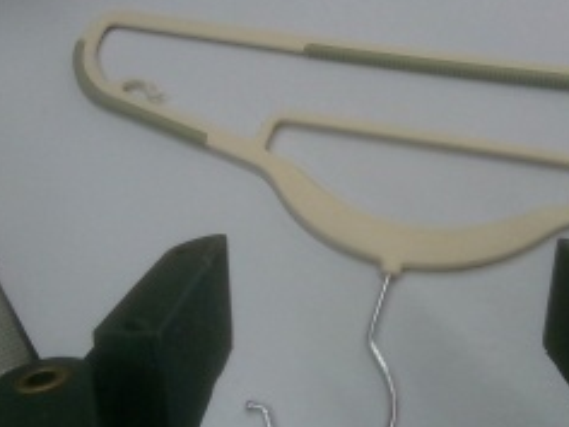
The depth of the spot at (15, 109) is 30.1 cm.
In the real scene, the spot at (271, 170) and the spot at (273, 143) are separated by 1.7 cm, point to point.
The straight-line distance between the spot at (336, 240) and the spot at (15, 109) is 19.6 cm.
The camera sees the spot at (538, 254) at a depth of 20.1 cm.
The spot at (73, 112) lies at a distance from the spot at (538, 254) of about 24.2 cm.
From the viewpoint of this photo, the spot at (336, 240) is 22.0 cm away.
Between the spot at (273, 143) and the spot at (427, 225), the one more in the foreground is the spot at (427, 225).
